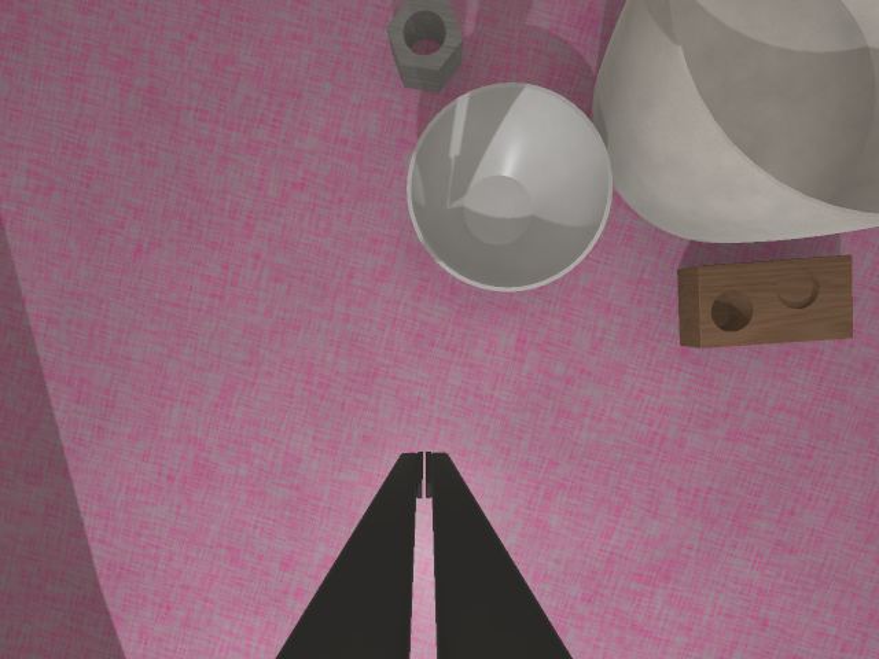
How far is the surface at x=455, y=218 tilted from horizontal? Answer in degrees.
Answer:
40 degrees
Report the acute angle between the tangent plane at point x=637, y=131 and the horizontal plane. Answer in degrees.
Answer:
86 degrees
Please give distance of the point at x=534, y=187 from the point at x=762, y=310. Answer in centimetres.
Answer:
15.2cm
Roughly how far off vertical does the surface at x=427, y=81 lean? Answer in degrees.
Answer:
0 degrees
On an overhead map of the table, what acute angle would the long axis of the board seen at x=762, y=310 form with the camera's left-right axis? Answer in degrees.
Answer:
4 degrees
